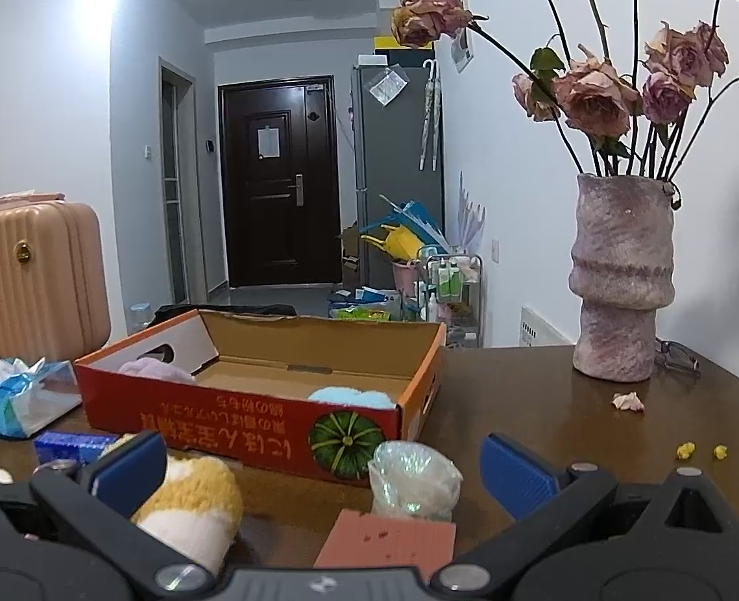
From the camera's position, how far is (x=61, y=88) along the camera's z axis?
2.329 meters

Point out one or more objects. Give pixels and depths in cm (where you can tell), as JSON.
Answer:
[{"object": "petal", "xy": [629, 401], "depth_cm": 44.7}, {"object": "red cardboard box", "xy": [220, 413], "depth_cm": 36.2}, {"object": "yellow-and-white fuzzy sock", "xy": [194, 503], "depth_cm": 24.3}, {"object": "pink sponge", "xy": [389, 542], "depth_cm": 23.9}, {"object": "clear crinkly bag", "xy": [415, 481]}]

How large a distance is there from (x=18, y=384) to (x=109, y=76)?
2.690 m

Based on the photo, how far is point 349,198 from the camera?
15.597 ft

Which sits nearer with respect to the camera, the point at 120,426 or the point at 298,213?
the point at 120,426

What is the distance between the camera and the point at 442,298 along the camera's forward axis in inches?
79.00

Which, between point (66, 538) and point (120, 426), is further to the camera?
point (120, 426)

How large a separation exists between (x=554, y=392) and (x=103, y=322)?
1.965 ft

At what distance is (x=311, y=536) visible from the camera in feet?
0.948

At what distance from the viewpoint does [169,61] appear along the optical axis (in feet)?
10.730

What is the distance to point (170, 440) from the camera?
389mm

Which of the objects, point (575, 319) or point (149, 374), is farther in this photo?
point (575, 319)

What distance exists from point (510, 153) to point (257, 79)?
3.653m

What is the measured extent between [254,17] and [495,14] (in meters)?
3.259

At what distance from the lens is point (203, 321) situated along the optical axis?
2.015 ft

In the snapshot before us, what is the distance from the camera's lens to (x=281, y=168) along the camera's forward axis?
466.9cm

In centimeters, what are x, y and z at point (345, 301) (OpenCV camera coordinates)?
(-15.9, 0.7, 320.3)

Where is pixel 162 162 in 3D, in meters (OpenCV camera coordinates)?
(-1.564, -1.077, 3.362)
